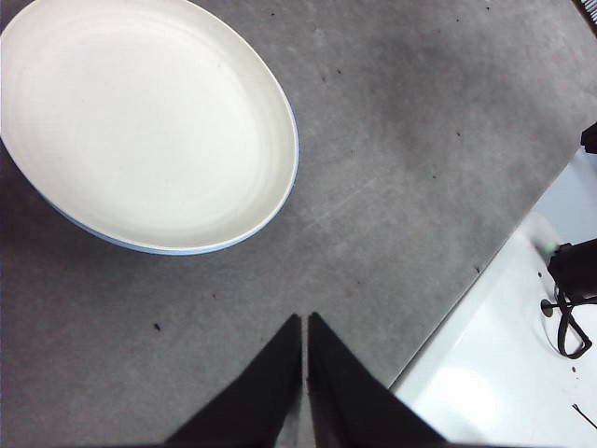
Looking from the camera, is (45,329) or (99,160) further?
(99,160)

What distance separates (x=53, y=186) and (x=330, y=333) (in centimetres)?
23.2

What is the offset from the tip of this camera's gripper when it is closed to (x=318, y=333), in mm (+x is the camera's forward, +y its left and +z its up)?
(-15, -2, 2)

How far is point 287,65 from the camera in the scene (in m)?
0.403

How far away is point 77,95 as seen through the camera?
29.3 cm

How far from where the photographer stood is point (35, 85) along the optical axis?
0.279 m

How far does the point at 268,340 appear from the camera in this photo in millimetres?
314

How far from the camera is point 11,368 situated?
237mm

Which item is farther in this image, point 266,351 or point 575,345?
point 575,345

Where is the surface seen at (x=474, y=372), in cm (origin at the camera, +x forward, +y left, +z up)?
(39.9, -15.8, -13.9)

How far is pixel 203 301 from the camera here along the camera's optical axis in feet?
0.986

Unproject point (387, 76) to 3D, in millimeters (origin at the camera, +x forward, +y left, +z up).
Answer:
(469, -91, 164)

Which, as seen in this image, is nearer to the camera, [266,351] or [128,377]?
[266,351]

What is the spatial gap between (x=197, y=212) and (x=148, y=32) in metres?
0.145

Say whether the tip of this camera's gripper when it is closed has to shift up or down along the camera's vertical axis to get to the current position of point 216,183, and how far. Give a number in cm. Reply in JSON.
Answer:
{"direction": "up", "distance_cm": 6.1}

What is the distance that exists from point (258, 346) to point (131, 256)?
0.110m

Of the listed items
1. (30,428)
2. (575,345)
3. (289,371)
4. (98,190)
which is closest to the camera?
(289,371)

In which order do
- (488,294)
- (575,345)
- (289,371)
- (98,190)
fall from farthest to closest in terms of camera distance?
(575,345)
(488,294)
(98,190)
(289,371)

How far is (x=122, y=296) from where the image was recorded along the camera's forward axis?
276 mm

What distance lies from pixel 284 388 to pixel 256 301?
23.9 cm

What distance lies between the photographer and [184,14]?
1.094ft

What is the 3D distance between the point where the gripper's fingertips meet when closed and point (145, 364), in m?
0.188

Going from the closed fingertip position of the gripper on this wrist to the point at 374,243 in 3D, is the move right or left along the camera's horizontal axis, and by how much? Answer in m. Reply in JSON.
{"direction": "right", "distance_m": 0.063}

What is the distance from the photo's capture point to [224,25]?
33.9cm

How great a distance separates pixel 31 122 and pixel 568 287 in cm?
54.4

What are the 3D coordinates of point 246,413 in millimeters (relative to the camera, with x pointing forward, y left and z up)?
(74, 10, -33)

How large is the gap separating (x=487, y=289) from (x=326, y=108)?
0.816 ft
